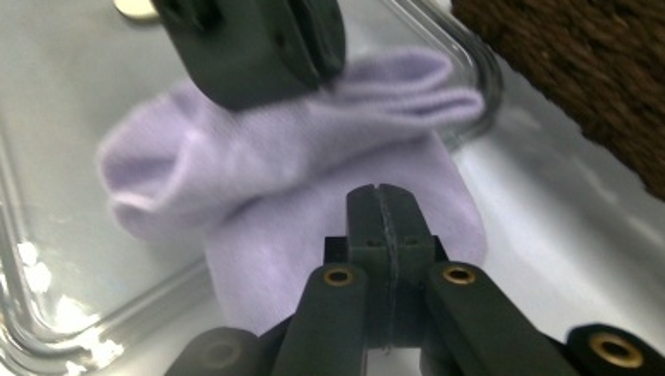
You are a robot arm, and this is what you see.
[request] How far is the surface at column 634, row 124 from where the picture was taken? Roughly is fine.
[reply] 11cm.
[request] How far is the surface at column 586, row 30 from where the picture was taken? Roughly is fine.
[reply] 11cm.
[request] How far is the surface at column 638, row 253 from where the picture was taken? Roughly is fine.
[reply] 11cm.
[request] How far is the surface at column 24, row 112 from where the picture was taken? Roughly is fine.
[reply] 17cm.
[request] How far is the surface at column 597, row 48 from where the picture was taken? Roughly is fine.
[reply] 11cm.
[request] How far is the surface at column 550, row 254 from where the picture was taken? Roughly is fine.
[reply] 12cm.
